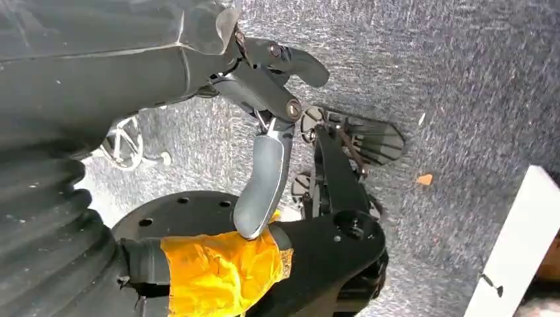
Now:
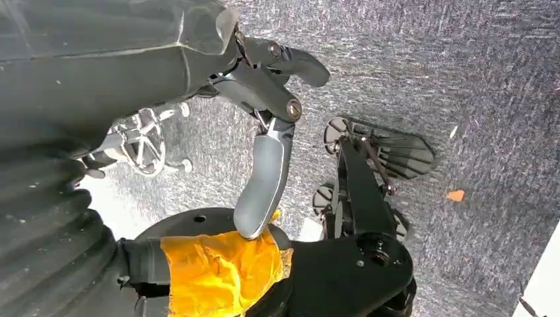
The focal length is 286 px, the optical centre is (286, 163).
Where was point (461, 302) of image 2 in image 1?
[431, 279]
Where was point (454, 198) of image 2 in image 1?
[423, 182]
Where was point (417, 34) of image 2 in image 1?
[387, 25]
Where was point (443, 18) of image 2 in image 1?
[410, 10]
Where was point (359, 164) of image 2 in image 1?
[335, 151]
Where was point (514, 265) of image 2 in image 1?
[477, 242]
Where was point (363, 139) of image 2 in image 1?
[338, 127]
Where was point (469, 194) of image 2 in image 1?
[437, 178]
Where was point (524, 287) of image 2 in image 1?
[485, 262]
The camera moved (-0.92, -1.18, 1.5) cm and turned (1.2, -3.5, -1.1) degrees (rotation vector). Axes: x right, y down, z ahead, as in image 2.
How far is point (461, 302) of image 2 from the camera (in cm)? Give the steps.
Same point in image 1: (431, 279)
Lens distortion: small
Without the rotation = (431, 279) rotated by (-1.2, 3.5, 1.1) degrees = (453, 293)
Shift in y = 293 - 302 = -9 px, too small to triangulate
Depth by eye ~ 62.0 cm
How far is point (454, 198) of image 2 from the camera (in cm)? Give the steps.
Same point in image 1: (423, 182)
Lens distortion: small
Without the rotation = (423, 182) rotated by (-1.2, 3.5, 1.1) degrees = (445, 192)
Shift in x = 445 - 454 = -9 px, too small to triangulate
Depth by eye ~ 55.3 cm
